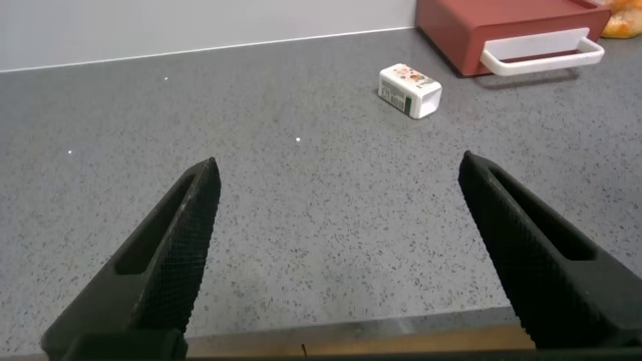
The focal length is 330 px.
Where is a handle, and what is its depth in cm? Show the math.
Location: (556, 41)
Endpoints: (481, 60), (597, 45)
Size in the image = sqrt((597 - 481)^2 + (60 - 45)^2) = 117 px
Actual size ≈ 15.4 cm
Distance from the camera = focal length * actual size / size in the image = 330 * 15.4 / 117 = 43.4 cm
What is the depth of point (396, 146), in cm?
39.6
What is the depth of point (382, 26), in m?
0.642
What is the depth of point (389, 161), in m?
0.378
